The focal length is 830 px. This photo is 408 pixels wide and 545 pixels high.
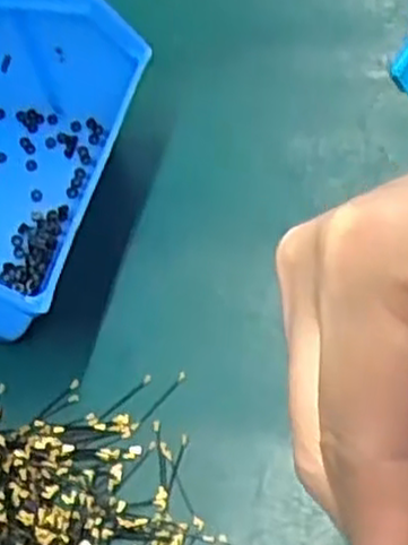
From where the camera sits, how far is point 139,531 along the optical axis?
27.1 centimetres

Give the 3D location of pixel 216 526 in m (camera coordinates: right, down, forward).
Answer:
(0.004, 0.083, 0.268)

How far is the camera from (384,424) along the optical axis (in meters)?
0.140

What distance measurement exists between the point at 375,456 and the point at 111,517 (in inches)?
6.12

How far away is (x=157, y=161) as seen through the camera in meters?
0.355

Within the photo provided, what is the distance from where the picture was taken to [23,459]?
28.5 centimetres

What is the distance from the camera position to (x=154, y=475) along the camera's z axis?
278 millimetres

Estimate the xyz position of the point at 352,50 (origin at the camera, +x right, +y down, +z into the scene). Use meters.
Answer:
(0.066, -0.097, 0.368)

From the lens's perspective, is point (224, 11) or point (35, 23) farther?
point (224, 11)

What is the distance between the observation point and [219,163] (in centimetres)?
35.5

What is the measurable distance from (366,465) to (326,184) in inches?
8.60

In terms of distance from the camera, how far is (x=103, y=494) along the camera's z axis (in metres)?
0.278

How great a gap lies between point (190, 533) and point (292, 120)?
182 mm

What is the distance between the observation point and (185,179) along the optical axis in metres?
0.353

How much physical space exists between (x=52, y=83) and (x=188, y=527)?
0.634 ft

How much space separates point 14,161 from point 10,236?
4.0 cm

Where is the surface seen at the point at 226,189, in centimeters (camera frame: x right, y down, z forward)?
(1.0, -3.4, 35.0)

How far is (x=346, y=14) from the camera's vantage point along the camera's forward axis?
1.243 feet

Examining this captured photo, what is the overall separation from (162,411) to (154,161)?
0.376 ft
